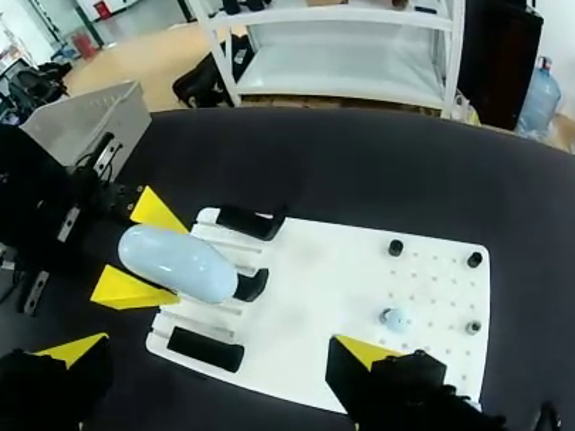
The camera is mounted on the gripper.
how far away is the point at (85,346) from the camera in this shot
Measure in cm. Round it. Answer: 7cm
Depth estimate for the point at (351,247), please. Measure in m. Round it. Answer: 0.26m
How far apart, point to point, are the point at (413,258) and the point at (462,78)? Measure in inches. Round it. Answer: 61in
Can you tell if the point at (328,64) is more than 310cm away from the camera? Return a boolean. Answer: false
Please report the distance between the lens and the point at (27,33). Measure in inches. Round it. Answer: 88in
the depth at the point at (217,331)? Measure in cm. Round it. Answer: 24cm
